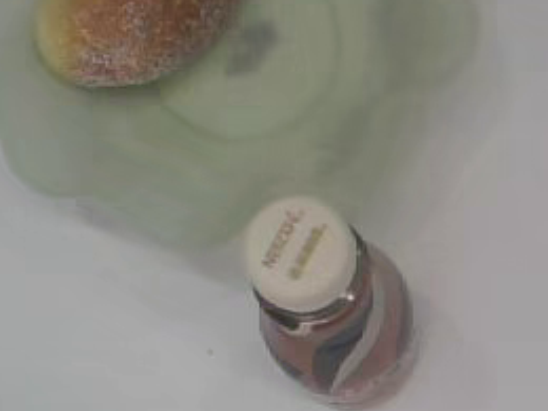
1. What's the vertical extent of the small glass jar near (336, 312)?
16.6 cm
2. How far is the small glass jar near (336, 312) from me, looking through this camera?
31.3 cm
